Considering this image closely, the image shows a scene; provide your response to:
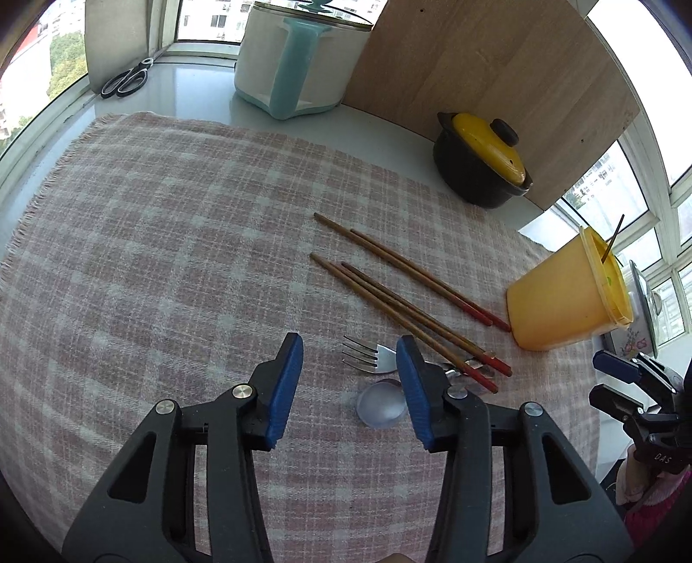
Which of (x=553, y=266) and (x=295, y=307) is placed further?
(x=553, y=266)

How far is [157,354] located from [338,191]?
0.227 metres

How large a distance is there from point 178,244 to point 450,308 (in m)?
0.259

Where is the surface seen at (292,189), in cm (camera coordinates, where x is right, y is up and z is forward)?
(-5.3, 8.2, 24.8)

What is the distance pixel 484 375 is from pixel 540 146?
0.462 meters

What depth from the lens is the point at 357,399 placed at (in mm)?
184

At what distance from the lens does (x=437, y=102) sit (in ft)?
1.179

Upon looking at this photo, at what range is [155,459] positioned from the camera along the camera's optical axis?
1.70 inches

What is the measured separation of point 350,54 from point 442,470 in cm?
46.8

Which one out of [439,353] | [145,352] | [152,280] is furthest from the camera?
[439,353]

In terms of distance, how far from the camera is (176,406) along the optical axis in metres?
0.066

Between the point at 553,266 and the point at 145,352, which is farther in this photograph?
the point at 553,266

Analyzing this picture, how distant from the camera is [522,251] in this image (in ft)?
1.209

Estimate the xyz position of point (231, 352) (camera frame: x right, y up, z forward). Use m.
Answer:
(-0.081, -0.055, 0.169)

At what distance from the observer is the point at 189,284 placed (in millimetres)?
176

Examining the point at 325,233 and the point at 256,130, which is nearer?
the point at 325,233

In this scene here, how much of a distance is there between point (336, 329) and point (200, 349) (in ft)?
0.341

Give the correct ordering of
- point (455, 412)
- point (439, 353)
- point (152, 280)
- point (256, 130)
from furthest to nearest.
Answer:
point (256, 130) → point (439, 353) → point (152, 280) → point (455, 412)

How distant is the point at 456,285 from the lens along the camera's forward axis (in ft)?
0.894

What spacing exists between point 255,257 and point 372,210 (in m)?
0.134

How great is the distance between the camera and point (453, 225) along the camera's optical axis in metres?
0.319

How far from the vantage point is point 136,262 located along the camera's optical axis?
16.4 centimetres

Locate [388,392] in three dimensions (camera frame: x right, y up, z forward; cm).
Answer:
(3.2, -9.1, 19.0)
